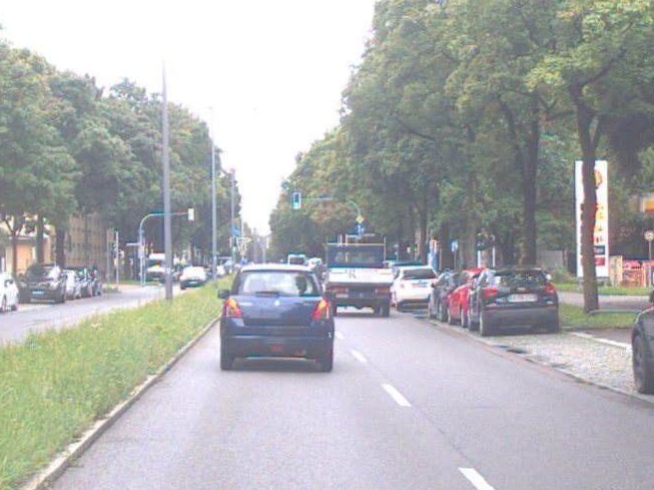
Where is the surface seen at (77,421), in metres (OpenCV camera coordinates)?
(-2.04, 1.38, 13.17)

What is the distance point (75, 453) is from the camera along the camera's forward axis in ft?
39.5

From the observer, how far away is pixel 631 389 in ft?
68.4

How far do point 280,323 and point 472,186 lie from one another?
124 ft

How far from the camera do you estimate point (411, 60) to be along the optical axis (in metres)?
46.7

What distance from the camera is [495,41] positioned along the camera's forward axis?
40.1 meters

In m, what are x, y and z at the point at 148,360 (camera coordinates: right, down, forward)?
(-2.30, 1.41, 20.62)

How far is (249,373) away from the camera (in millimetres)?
22758

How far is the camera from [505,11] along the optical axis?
36.2 metres

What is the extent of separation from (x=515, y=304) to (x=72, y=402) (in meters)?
23.6

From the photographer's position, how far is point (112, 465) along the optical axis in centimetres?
1235

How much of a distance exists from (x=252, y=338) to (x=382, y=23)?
27133 millimetres

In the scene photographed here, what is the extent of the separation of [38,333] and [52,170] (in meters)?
53.3

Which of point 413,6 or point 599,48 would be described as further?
point 413,6

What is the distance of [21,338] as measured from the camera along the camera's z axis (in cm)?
2093

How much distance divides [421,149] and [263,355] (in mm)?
44972

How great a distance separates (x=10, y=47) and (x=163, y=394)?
31.8 metres

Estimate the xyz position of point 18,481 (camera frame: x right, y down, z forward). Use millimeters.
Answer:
(-1918, 1403, 9991)

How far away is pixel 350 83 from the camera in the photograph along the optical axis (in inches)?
2413
